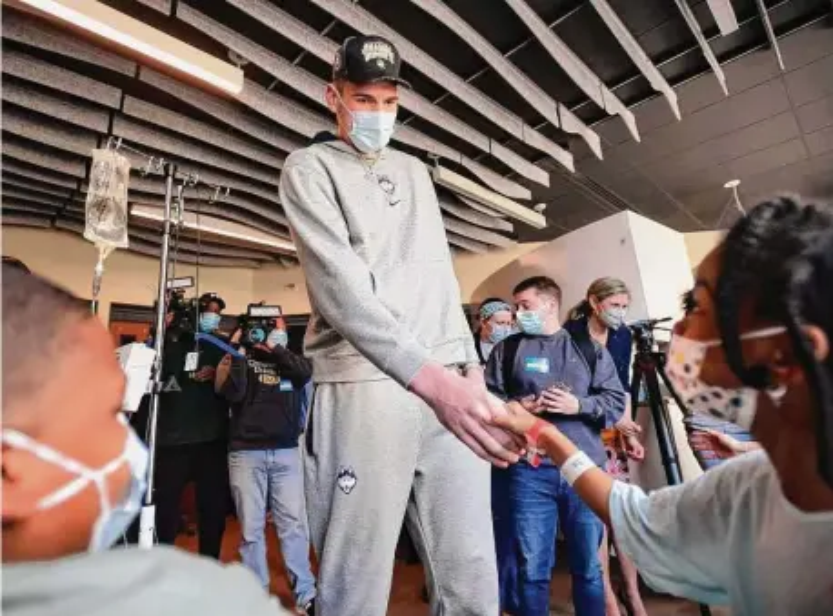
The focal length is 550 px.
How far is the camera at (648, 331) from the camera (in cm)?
244.7
